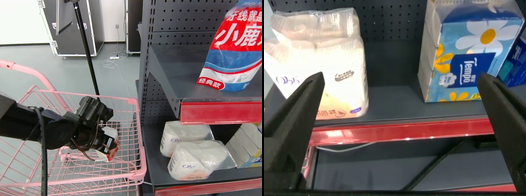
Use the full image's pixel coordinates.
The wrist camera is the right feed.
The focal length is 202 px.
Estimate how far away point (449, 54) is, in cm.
32.5
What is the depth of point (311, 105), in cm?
10.7
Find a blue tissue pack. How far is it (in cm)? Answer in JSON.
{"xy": [470, 55], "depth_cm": 33.0}
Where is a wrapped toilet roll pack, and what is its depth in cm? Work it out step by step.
Position in the image: (321, 55)
Endpoints: (264, 67), (364, 61)
Apparent size = √((364 − 264)² + (67 − 61)²) = 100 px
Actual size ≈ 15.5 cm
Depth = focal length × actual size ÷ apparent size = 202 × 15.5 ÷ 100 = 31.3 cm
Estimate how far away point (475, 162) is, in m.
0.681
